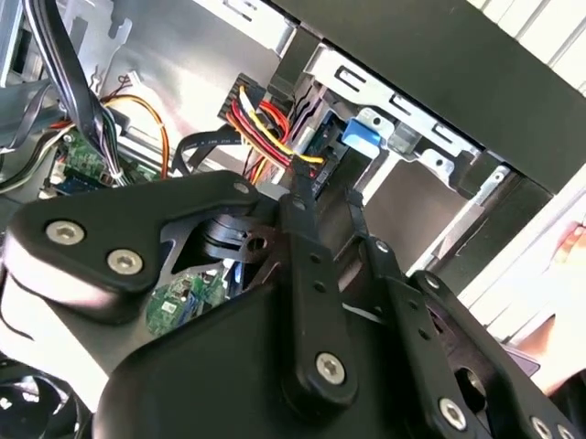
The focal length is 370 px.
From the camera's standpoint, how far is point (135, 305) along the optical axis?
68 mm

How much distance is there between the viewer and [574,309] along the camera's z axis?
0.409 metres

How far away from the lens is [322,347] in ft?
0.224

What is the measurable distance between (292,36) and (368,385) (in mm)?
116

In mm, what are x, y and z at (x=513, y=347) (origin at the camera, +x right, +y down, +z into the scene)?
(273, 159, 442)

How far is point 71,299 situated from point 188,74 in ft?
0.870

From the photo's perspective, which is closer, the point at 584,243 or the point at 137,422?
the point at 137,422

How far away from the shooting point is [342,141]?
0.516 ft

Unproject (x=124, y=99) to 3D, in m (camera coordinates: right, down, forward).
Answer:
(-0.127, -0.091, 0.276)

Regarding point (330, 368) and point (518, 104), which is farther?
point (518, 104)

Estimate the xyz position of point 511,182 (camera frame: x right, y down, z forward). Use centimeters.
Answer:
(9.6, -1.5, 15.7)

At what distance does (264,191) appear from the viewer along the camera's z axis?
124 millimetres

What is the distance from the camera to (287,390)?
64 millimetres

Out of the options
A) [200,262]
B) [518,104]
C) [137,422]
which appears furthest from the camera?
[518,104]

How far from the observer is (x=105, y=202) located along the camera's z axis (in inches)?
3.10

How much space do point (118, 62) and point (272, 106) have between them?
0.533ft

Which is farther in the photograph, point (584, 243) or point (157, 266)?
point (584, 243)

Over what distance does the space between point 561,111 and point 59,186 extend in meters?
0.329

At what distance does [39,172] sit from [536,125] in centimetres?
35.8

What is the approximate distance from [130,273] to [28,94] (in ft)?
0.696

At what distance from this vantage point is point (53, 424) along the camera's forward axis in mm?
314

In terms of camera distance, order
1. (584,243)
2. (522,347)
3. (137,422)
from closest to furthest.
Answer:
(137,422), (584,243), (522,347)

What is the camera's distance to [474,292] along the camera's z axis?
40.0 cm
